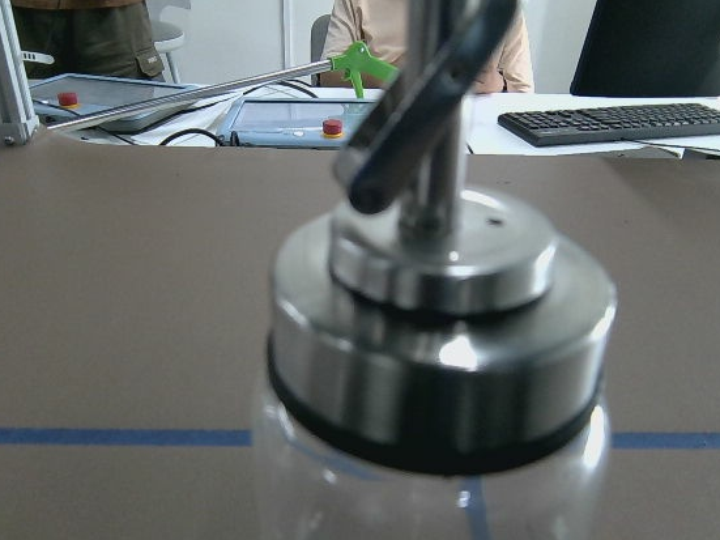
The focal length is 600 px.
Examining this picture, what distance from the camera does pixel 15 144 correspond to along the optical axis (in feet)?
1.921

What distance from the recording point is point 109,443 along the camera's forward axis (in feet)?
0.898

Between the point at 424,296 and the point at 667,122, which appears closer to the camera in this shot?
the point at 424,296

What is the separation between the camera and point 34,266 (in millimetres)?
405

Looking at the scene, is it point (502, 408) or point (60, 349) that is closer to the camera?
point (502, 408)

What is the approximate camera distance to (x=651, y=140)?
103.8cm

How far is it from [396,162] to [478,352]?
2.7 cm

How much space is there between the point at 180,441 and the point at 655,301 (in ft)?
1.002

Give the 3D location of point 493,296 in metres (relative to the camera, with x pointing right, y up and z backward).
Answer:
(0.018, -0.003, -0.080)

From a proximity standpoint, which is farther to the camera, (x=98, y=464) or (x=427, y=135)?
(x=98, y=464)

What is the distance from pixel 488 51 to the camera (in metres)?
0.071

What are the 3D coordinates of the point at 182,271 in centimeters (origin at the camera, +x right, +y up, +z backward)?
(-11.9, -0.1, -40.7)

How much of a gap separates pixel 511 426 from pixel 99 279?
36.7 cm

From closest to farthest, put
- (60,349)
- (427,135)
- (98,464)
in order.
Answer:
(427,135), (98,464), (60,349)

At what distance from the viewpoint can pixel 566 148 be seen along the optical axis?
38.76 inches

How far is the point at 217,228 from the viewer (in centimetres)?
46.2

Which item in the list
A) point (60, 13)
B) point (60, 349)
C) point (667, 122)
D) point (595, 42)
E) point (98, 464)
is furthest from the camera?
point (60, 13)

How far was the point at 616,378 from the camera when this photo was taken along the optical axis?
32.6cm

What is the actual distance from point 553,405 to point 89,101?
1.089 meters

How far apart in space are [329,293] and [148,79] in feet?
5.638

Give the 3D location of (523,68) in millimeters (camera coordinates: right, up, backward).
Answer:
(404, 498, -1491)

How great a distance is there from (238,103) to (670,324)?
826 millimetres

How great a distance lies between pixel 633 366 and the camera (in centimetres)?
33.5
